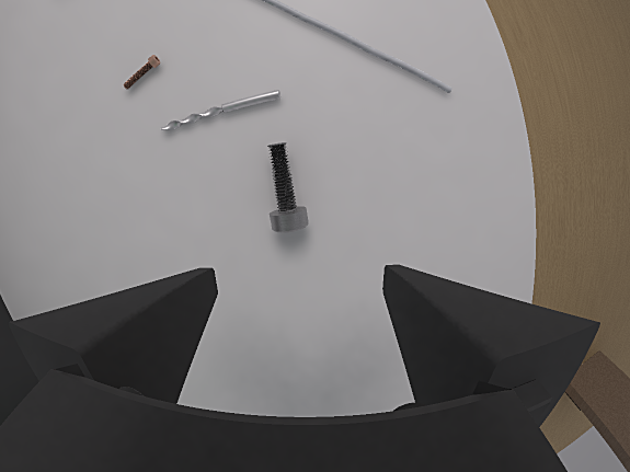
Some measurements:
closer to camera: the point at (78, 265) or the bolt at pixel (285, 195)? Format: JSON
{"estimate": "bolt at pixel (285, 195)"}
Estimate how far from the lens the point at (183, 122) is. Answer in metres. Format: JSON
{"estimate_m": 0.151}
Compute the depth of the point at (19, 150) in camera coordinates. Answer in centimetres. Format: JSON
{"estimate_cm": 15.2}
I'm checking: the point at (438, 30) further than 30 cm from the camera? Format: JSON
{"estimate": false}
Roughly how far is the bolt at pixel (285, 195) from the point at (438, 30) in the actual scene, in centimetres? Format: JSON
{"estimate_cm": 15.8}
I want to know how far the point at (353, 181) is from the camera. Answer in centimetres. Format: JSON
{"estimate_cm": 17.0}
